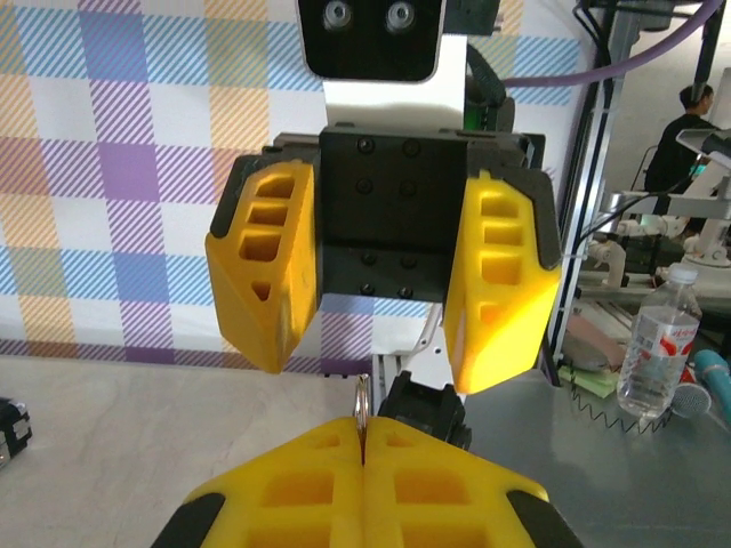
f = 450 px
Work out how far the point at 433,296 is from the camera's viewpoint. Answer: The camera is 17.9 centimetres from the point at 433,296.
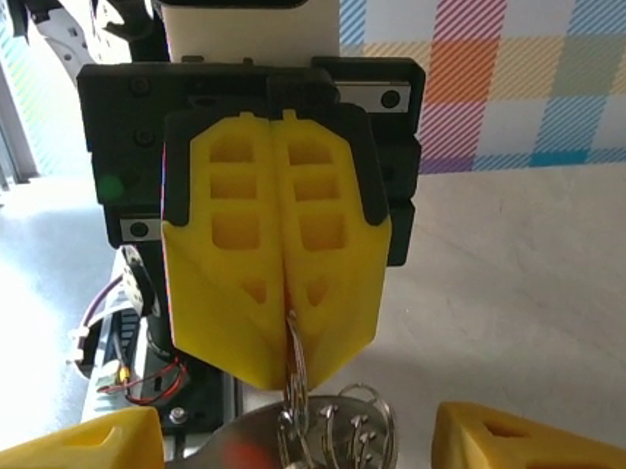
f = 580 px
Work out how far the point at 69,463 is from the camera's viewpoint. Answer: The camera is 7.1 centimetres from the point at 69,463.
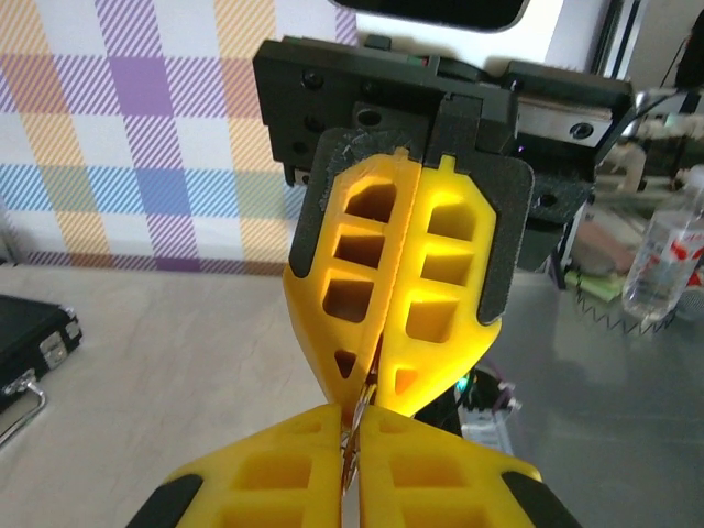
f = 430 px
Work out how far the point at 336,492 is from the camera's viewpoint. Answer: The camera is 6.1 centimetres from the point at 336,492.
